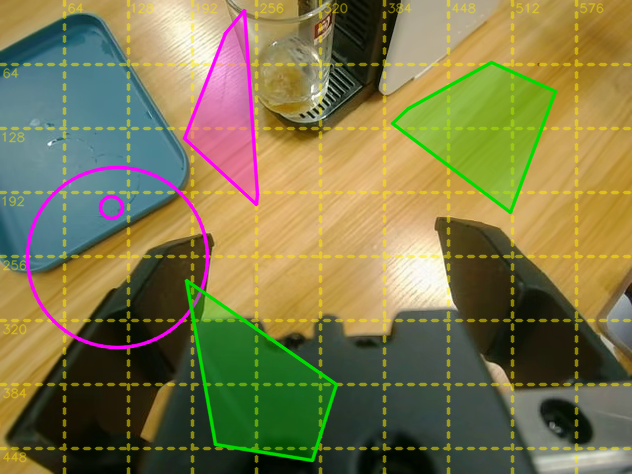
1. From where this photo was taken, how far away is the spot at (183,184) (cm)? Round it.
25 centimetres
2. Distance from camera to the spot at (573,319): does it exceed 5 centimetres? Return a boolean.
true
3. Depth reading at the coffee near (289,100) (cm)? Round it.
23 centimetres
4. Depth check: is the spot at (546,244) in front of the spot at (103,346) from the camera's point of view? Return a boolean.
false
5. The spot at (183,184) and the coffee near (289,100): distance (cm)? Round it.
11 centimetres
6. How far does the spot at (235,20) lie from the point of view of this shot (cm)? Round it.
18 centimetres
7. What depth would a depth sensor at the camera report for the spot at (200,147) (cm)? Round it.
27 centimetres
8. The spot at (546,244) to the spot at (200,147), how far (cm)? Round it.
32 centimetres
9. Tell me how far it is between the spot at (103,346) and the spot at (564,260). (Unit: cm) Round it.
33 centimetres
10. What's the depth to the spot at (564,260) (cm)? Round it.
26 centimetres
